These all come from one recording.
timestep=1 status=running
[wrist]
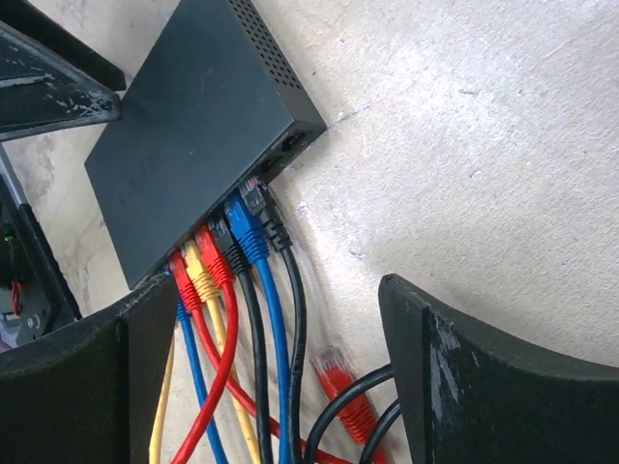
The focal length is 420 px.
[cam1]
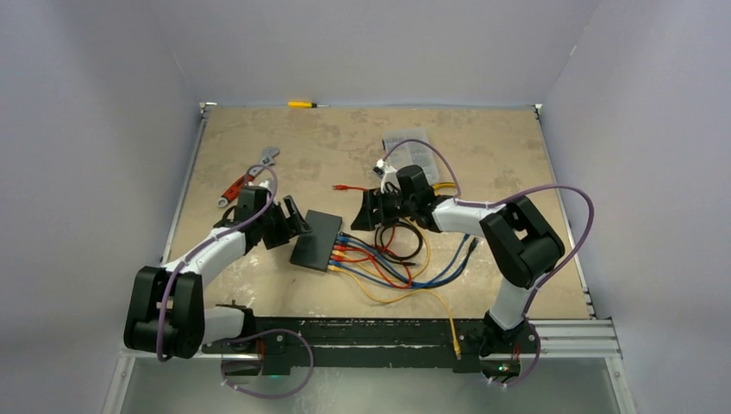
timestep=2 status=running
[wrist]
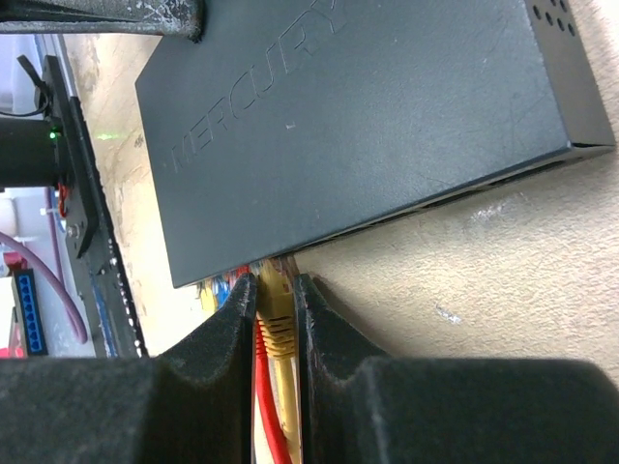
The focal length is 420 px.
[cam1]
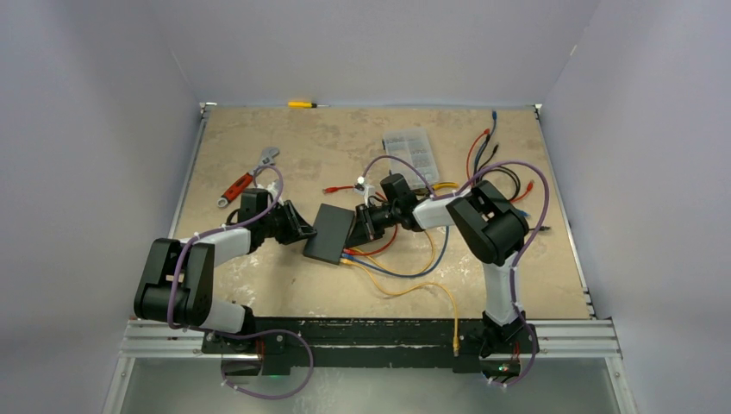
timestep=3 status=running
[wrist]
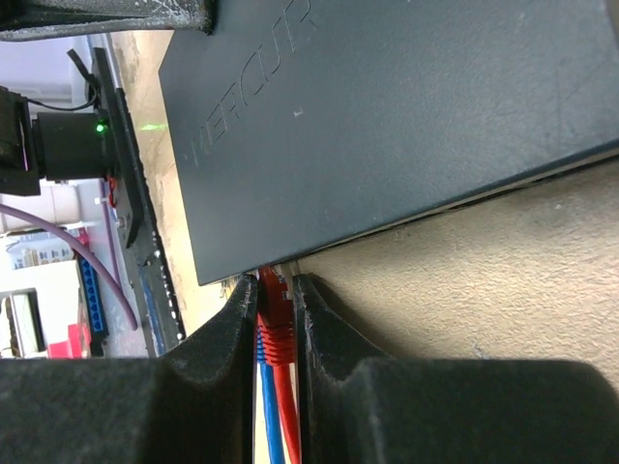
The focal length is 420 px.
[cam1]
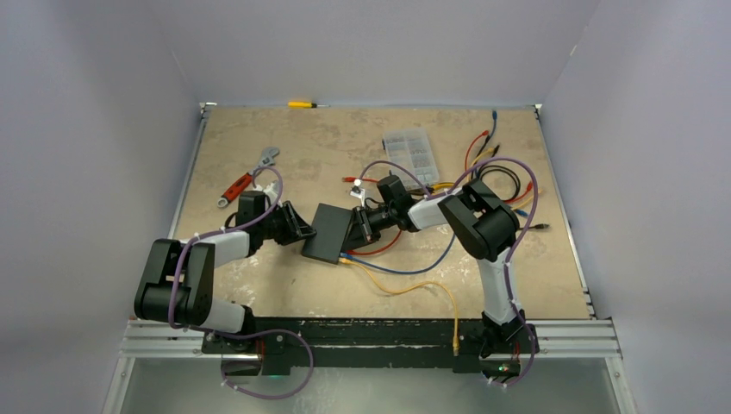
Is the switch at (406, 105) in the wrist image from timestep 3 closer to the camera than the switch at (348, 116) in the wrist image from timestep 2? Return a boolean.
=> true
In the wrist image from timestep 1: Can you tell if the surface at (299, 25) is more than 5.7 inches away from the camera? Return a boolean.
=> true
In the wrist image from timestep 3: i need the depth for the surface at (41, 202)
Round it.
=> approximately 29 inches
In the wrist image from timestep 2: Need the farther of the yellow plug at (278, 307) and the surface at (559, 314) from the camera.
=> the yellow plug at (278, 307)
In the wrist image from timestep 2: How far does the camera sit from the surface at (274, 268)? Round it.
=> approximately 6 inches
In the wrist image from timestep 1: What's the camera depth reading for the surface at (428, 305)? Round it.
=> approximately 4 inches
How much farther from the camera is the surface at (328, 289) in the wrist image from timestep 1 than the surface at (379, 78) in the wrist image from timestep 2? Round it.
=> 4 inches
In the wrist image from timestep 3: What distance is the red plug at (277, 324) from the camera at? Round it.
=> approximately 6 inches
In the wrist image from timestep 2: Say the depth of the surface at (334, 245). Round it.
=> approximately 6 inches
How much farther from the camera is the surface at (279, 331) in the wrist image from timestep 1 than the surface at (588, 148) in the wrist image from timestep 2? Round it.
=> 5 inches
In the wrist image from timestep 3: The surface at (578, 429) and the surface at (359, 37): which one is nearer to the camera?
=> the surface at (578, 429)
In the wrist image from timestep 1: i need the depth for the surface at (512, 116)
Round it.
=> approximately 6 inches
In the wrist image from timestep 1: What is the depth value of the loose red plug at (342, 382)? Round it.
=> approximately 7 inches
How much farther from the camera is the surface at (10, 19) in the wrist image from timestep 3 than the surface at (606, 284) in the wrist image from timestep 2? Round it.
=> 2 inches
